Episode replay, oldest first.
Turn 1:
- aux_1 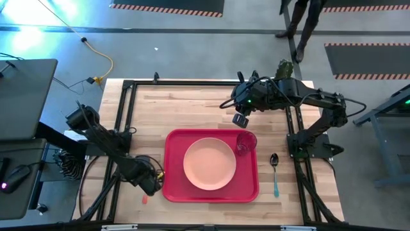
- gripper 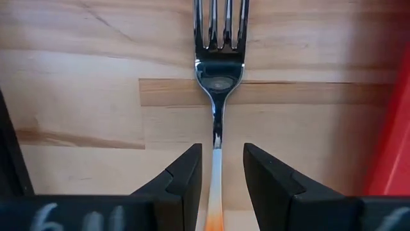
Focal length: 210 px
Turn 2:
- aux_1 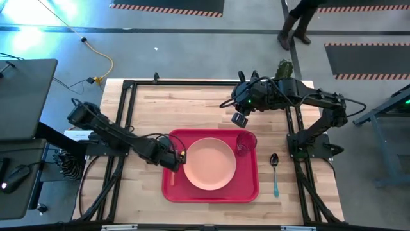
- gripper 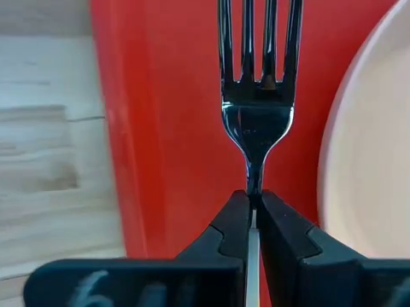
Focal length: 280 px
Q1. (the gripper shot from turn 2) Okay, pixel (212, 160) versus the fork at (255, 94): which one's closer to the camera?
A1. the fork at (255, 94)

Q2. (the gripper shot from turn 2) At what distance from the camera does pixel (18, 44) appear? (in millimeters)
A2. approximately 138 mm

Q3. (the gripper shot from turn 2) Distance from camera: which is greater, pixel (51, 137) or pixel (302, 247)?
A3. pixel (51, 137)

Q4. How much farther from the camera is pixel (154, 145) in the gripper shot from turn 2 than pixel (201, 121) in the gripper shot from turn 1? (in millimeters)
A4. 26 mm

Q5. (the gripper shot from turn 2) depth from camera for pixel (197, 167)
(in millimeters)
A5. approximately 159 mm

